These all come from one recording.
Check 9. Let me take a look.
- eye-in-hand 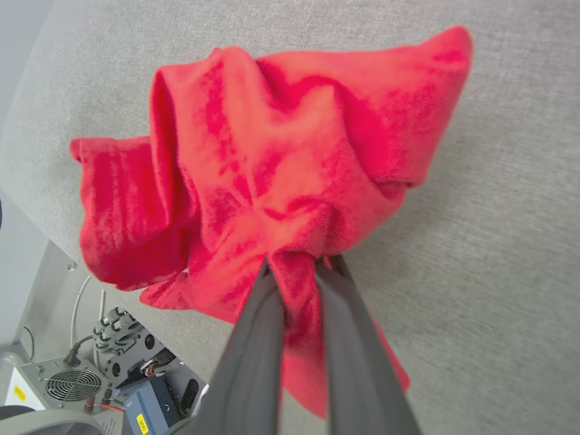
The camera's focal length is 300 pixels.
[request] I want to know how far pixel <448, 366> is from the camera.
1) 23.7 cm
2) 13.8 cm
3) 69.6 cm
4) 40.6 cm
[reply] 2) 13.8 cm
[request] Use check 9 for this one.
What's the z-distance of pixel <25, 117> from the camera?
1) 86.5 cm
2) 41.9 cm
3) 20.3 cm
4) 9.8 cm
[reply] 2) 41.9 cm
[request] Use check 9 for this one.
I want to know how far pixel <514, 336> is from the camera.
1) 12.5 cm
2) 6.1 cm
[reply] 1) 12.5 cm
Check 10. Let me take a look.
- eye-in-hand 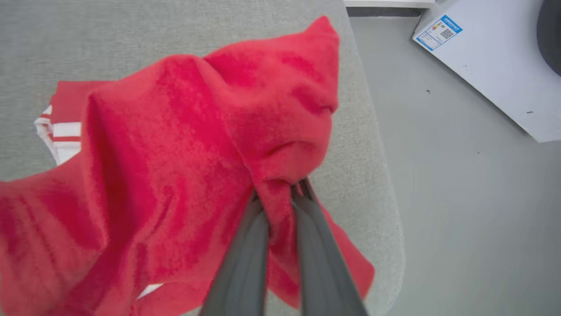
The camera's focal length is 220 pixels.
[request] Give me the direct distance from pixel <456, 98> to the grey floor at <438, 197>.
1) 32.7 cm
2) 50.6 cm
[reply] 1) 32.7 cm
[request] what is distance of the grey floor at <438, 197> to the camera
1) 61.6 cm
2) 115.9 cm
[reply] 1) 61.6 cm
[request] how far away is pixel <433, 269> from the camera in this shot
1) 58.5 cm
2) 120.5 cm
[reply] 1) 58.5 cm
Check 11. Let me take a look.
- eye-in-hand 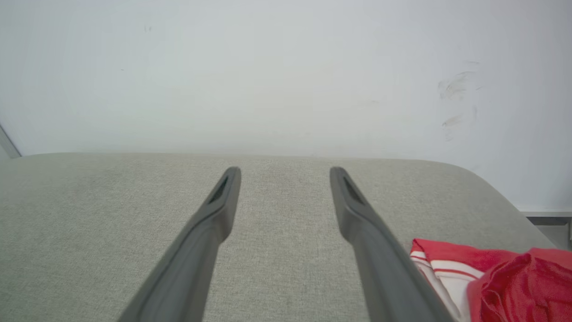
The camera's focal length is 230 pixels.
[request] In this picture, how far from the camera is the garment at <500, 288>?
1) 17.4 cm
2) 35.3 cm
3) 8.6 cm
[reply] 1) 17.4 cm
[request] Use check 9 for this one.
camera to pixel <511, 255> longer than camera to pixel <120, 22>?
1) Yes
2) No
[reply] 2) No
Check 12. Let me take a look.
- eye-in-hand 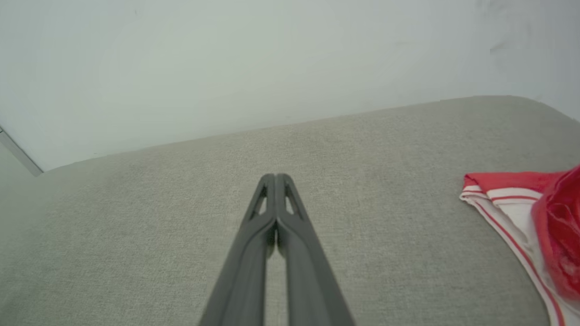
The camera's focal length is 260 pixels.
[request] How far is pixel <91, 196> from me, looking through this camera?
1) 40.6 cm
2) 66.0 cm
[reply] 1) 40.6 cm
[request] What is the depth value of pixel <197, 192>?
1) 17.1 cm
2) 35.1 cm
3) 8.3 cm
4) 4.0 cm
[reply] 2) 35.1 cm
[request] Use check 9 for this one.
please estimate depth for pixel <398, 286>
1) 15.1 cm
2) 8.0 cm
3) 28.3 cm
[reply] 1) 15.1 cm
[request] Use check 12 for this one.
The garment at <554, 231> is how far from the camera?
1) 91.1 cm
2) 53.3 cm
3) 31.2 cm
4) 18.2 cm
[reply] 4) 18.2 cm
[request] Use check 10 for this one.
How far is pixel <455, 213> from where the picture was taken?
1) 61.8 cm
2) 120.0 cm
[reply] 1) 61.8 cm
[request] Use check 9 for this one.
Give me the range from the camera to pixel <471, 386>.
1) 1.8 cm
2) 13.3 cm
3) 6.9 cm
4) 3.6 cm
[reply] 2) 13.3 cm
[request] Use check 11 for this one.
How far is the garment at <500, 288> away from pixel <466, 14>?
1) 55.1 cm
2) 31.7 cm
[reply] 1) 55.1 cm
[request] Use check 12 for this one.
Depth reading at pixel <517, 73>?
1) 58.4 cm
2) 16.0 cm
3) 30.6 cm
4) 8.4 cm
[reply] 1) 58.4 cm
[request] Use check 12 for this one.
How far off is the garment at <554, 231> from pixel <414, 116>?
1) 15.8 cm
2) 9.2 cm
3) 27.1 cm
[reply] 3) 27.1 cm
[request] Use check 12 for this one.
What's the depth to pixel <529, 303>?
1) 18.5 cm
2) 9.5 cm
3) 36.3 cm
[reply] 1) 18.5 cm
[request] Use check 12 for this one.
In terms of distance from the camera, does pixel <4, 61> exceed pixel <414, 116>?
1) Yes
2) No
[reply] 1) Yes
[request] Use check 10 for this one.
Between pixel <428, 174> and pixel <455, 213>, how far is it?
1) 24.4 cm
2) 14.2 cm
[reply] 2) 14.2 cm
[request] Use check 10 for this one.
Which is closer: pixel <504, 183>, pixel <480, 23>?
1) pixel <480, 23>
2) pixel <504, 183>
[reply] 1) pixel <480, 23>
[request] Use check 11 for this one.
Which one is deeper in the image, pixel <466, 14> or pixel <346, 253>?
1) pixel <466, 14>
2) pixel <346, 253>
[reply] 1) pixel <466, 14>
